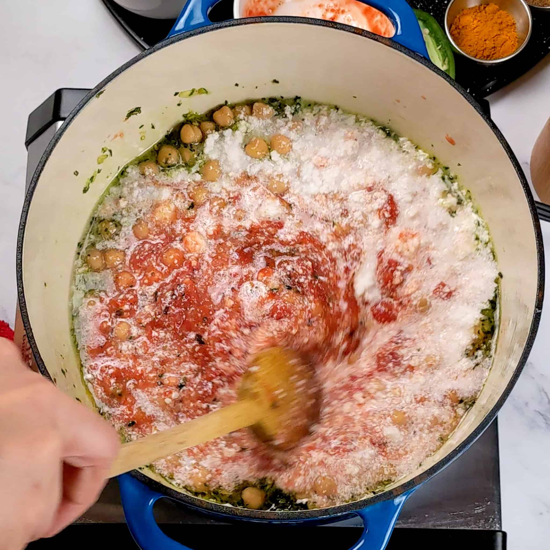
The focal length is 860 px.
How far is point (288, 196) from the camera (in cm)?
48.8
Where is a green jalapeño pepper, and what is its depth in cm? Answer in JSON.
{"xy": [436, 43], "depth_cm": 54.2}
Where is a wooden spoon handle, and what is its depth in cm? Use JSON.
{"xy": [185, 435], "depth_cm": 39.9}
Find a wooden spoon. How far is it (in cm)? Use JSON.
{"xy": [256, 408], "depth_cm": 44.1}
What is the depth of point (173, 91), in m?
0.478
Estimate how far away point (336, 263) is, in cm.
48.5
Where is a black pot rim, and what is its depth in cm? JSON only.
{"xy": [351, 505], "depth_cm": 40.4}
